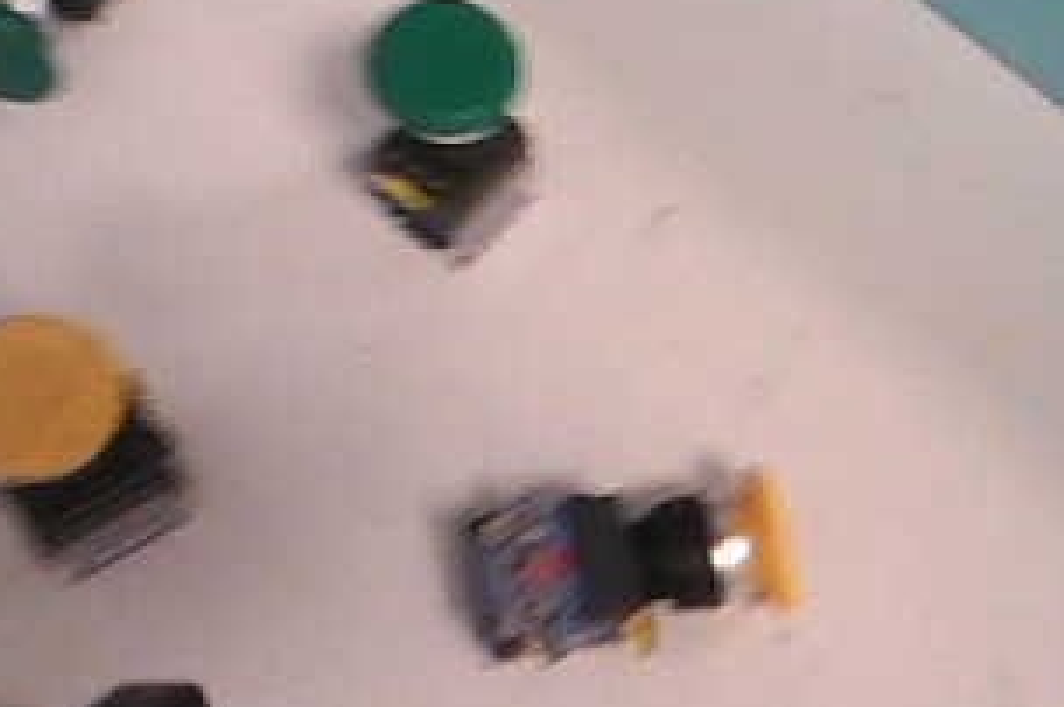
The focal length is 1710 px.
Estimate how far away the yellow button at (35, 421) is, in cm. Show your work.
Actual size ~ 3.5 cm
Edges: (35, 316), (35, 481)
Size in the image = 481 - 316 = 165 px
Depth = focal length * actual size / size in the image = 1710 * 3.5 / 165 = 36.3 cm
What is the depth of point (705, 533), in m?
0.407
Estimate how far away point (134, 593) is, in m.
0.411
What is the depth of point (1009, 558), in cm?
44.8
